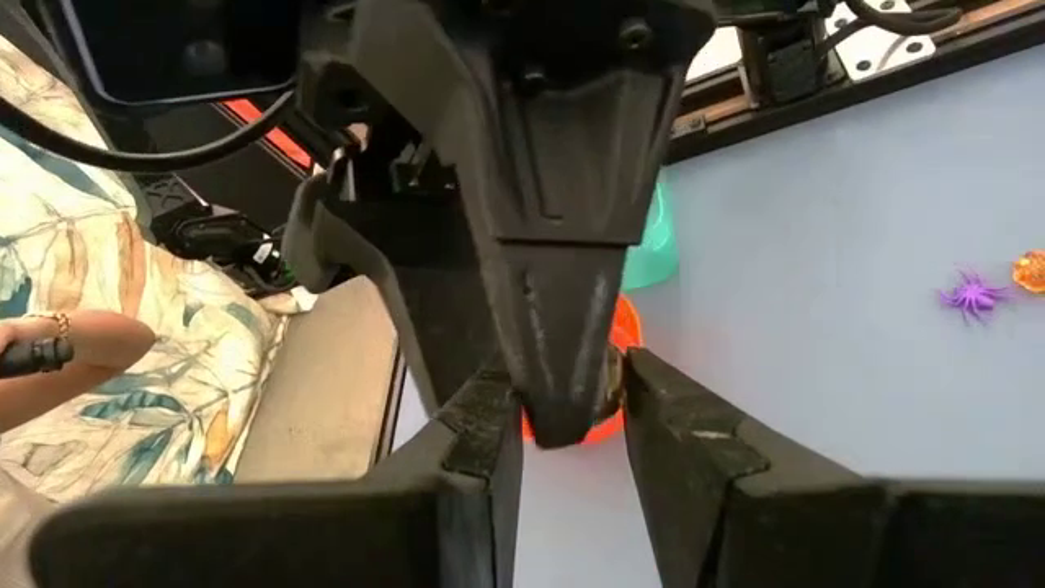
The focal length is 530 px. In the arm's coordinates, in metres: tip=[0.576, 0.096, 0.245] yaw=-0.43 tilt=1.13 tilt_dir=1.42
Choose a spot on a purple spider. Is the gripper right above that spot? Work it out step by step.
Purple spider: at (973, 296)
Going straight down, the gripper lands at: (569, 382)
Gap right in the picture ≈ 0.143 m
Gap up in the picture ≈ 0.127 m
Picture right, in the arm's axes = (cos(yaw), sin(yaw)) = (cos(-0.43), sin(-0.43)) = (0.909, -0.417)
Picture up, in the arm's axes = (-sin(yaw), cos(yaw)) = (0.417, 0.909)
Move = gap right * picture right + gap up * picture up = 0.143 * (0.909, -0.417) + 0.127 * (0.417, 0.909) = (0.183, 0.056) m
New position = tip + move = (0.576, 0.096) + (0.183, 0.056) = (0.759, 0.152) m
Length of the move = sqrt(0.183^2 + 0.056^2) = 0.191 m
Lined up (within 0.02 m)? 0.191 >= 0.02, so no
